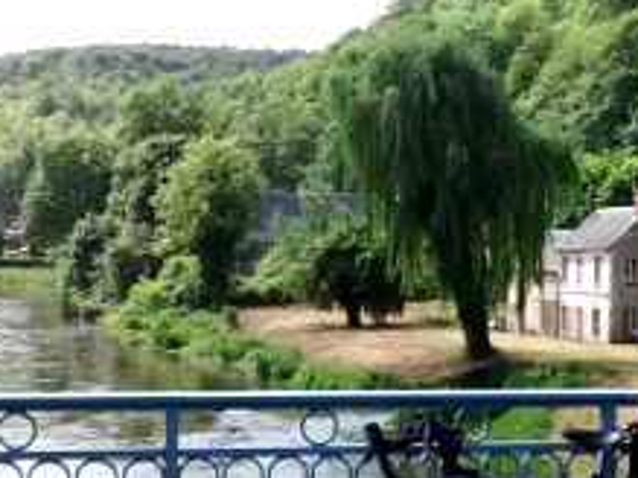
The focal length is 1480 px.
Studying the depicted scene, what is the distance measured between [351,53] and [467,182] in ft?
28.2

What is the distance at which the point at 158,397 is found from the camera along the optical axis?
220 inches

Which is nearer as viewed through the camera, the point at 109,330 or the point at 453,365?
the point at 453,365

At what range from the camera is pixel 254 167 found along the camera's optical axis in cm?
7554

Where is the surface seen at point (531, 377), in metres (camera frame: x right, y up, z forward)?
(5.68, -3.70, 39.17)

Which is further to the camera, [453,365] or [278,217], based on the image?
[278,217]

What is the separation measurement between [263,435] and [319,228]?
3571 cm

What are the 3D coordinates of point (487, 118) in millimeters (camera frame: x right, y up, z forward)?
(4707, 3374, 40978)

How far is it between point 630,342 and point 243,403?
1830 inches

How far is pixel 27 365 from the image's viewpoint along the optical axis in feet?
148

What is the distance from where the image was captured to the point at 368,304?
2233 inches

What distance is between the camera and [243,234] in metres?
71.1

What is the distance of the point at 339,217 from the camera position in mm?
62085

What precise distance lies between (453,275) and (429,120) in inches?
172

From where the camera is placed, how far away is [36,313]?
248 feet

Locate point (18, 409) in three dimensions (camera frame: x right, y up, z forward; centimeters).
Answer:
(-106, -61, 544)

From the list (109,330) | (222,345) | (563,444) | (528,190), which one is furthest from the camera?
(109,330)

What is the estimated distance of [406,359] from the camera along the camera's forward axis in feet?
145

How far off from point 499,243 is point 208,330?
1948cm

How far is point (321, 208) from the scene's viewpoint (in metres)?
63.7

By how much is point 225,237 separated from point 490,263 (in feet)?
97.8

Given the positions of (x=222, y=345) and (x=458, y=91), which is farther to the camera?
(x=222, y=345)

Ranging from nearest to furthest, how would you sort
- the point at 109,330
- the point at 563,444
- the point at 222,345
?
the point at 563,444 < the point at 222,345 < the point at 109,330
